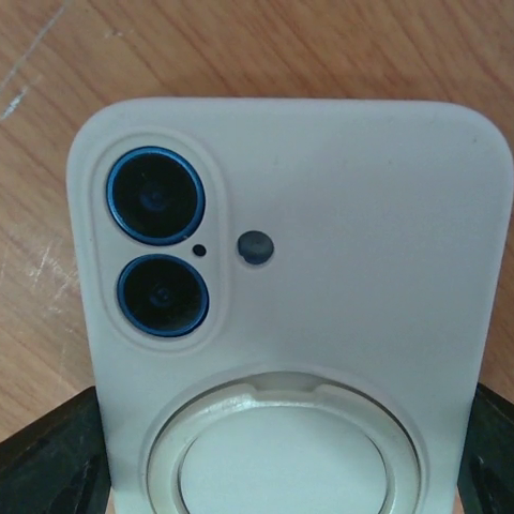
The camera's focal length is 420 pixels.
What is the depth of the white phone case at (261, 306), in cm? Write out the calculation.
True size ≈ 7.0 cm
Opposite edges: (84, 306), (492, 306)
Size in pixels = 492 − 84 = 408 px
Distance from the camera = focal length × true size ÷ size in pixels = 420 × 7.0 ÷ 408 = 7.2 cm
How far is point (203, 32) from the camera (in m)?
0.066
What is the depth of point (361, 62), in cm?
6.8
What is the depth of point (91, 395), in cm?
7.9
